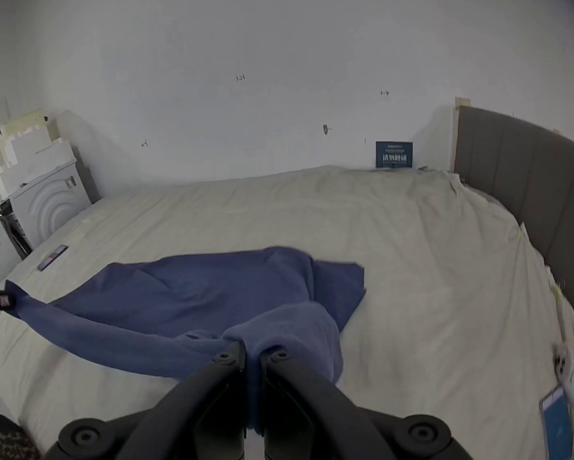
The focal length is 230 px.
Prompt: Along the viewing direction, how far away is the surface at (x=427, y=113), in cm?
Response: 83.6 cm

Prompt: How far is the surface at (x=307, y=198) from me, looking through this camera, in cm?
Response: 73.3 cm

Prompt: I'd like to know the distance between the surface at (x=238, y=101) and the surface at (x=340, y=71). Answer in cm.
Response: 47.1 cm

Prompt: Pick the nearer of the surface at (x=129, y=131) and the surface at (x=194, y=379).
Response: the surface at (x=194, y=379)

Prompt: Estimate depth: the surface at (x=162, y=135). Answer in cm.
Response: 105.8 cm

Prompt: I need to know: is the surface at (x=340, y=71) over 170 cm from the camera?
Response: no

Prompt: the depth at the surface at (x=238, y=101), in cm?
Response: 93.7 cm

